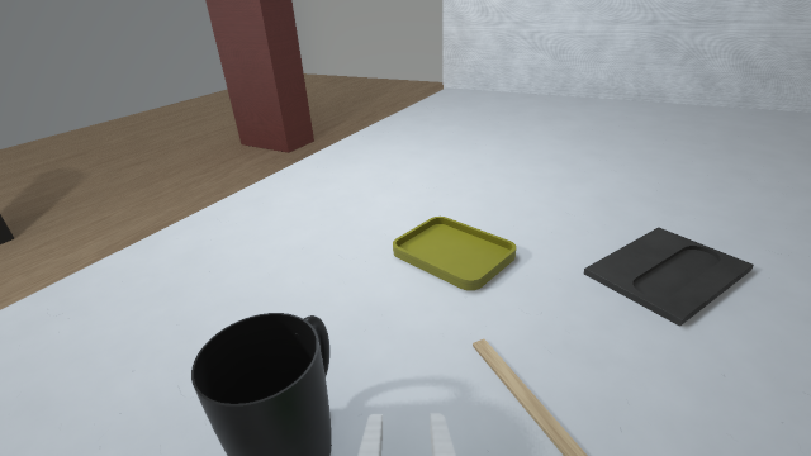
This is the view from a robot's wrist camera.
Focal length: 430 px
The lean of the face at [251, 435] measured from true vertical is 1°.
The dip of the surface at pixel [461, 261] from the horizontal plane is 0°.
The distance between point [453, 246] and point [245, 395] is 34 centimeters.
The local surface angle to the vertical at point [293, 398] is 0°.
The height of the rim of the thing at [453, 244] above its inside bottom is 1 centimeter.
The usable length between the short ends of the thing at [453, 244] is 14 centimeters.
